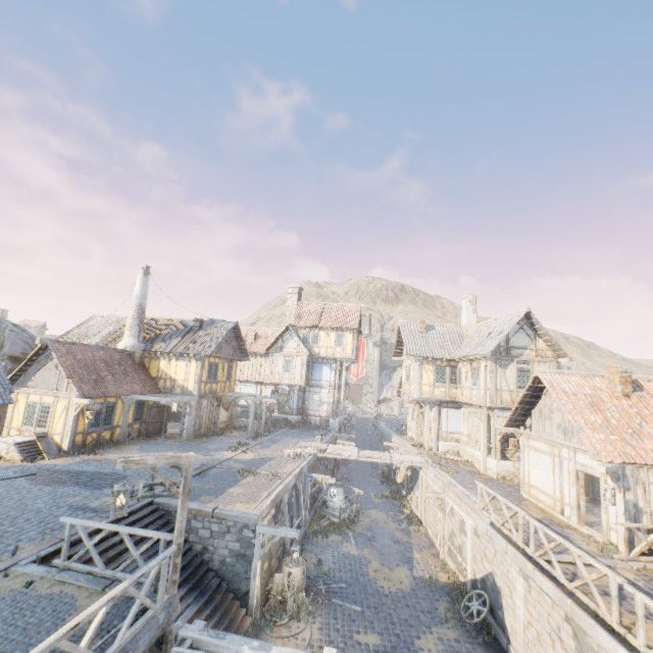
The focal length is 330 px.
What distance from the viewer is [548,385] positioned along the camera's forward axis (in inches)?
530

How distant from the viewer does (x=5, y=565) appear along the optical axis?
7.64 metres

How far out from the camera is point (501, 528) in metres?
11.6

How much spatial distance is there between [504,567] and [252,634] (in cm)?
858

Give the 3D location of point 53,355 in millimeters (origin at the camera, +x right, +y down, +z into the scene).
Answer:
(-14969, 1595, 17906)

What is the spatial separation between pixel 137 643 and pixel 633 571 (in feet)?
43.1

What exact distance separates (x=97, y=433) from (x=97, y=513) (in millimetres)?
9677

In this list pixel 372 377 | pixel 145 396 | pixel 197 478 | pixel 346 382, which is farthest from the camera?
pixel 372 377

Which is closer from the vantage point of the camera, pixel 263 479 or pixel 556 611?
pixel 556 611

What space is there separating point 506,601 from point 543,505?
5.30 m

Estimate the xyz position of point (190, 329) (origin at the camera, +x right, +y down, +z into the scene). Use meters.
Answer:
(-10.77, 0.20, 25.81)

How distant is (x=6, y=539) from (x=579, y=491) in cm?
1891

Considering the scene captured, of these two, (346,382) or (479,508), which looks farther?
(346,382)

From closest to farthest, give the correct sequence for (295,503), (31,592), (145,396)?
1. (31,592)
2. (295,503)
3. (145,396)

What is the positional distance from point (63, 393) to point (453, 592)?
20710 millimetres

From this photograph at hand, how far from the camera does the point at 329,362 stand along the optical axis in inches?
1309

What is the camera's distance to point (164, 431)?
22922 mm

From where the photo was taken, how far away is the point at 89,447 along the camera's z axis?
17.7 meters

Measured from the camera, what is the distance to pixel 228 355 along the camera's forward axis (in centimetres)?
2642

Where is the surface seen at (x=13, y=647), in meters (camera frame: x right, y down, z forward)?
(-5.37, 5.51, 5.61)

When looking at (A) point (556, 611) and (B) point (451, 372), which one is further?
(B) point (451, 372)

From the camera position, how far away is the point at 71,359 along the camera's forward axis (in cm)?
1820

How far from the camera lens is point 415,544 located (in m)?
17.1
